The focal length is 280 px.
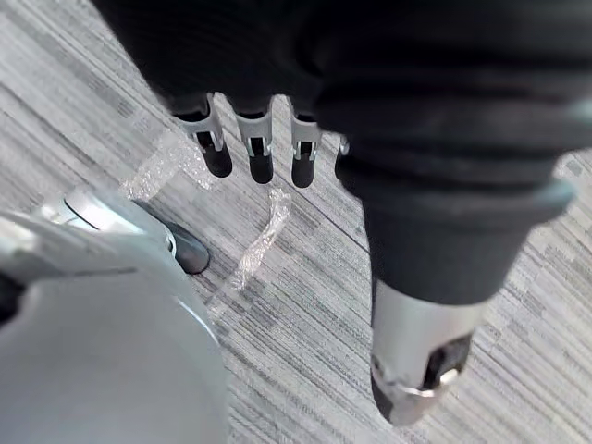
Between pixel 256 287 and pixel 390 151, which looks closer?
pixel 390 151

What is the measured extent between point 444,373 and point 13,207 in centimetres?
66.4

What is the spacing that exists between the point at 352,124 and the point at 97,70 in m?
0.65

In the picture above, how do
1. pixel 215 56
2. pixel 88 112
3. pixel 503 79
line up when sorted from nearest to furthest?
pixel 503 79, pixel 215 56, pixel 88 112

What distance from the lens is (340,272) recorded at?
562mm

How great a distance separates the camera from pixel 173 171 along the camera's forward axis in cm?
51.8

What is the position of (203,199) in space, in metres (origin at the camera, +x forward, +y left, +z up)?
(0.528, 0.187, 0.061)

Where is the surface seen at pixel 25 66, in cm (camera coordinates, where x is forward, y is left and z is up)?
(48.3, 48.9, 29.2)

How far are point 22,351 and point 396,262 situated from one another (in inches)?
7.14

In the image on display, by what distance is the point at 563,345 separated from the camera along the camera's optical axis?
62.4 centimetres

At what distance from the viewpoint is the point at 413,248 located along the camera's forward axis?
0.06 m

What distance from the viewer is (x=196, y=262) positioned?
0.51 metres

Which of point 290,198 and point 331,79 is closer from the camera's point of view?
point 331,79

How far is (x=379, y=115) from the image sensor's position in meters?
0.05

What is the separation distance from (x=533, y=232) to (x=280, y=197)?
57.4 cm

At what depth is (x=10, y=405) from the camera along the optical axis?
12.1 centimetres

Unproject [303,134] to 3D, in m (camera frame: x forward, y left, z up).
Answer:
(0.179, -0.001, 0.062)

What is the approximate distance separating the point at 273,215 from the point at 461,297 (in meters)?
0.49

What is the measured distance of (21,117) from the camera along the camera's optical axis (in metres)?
0.48

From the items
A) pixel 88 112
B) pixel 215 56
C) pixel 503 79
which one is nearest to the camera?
pixel 503 79

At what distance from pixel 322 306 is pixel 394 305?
49.5cm

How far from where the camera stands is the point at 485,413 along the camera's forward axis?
1.937 feet

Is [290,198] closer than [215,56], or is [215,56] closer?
[215,56]
